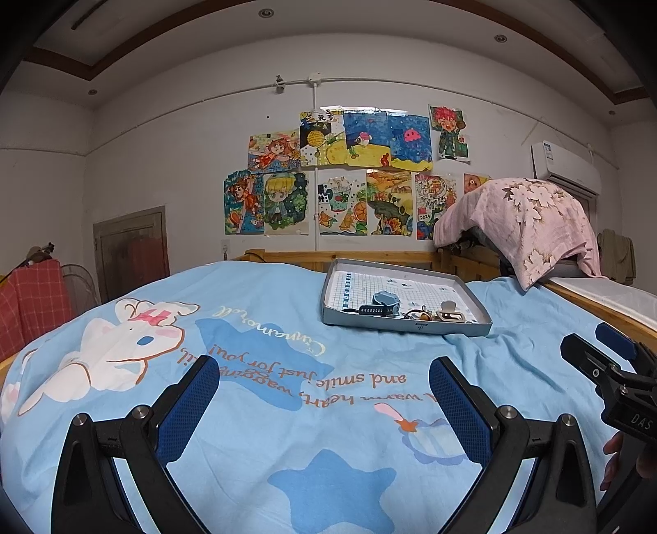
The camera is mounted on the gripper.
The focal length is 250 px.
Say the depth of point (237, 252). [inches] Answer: Maybe 55.8 in.
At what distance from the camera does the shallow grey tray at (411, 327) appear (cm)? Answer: It's about 44.2 cm away.
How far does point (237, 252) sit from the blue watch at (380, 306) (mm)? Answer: Approximately 1181 mm.
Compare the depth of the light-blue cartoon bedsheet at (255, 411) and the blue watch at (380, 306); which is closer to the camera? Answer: The light-blue cartoon bedsheet is nearer the lens.
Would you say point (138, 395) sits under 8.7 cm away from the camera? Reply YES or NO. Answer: NO
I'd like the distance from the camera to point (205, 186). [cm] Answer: Around 133.3 cm.
